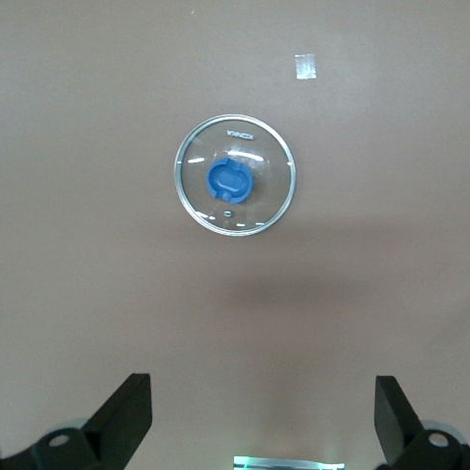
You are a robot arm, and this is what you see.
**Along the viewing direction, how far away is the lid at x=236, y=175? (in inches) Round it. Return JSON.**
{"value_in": 20}

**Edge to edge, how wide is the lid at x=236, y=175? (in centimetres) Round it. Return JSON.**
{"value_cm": 17}

